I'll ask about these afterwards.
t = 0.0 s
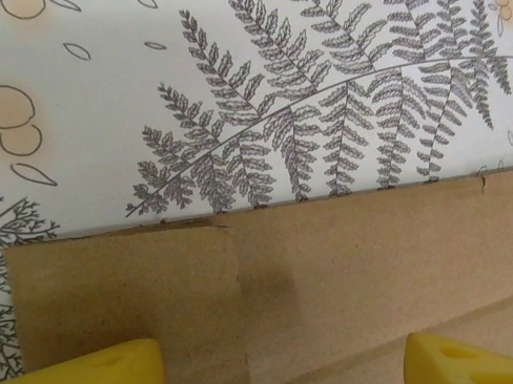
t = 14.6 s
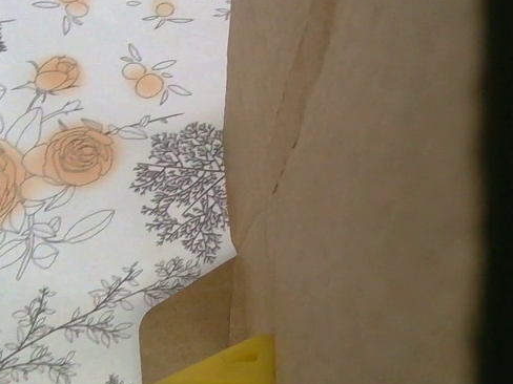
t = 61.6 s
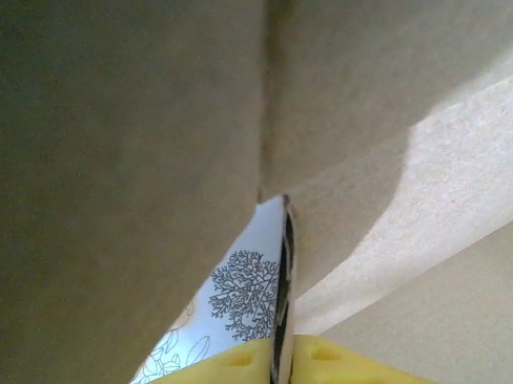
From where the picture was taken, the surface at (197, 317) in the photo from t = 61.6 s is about 238 mm away.
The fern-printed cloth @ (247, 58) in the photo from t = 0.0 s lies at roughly 117 mm from the camera.
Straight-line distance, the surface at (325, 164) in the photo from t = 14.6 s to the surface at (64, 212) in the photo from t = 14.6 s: 127 mm.
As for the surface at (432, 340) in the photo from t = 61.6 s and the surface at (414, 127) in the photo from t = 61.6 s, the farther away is the surface at (432, 340) in the photo from t = 61.6 s.
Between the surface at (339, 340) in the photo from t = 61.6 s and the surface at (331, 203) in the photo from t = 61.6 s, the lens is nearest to the surface at (331, 203) in the photo from t = 61.6 s.
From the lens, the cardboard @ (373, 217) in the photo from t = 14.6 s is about 50 mm away.
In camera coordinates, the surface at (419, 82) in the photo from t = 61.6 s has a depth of 77 mm.
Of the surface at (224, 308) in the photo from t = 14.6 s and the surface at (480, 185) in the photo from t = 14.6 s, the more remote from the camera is the surface at (224, 308) in the photo from t = 14.6 s.
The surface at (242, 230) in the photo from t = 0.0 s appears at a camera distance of 111 mm.
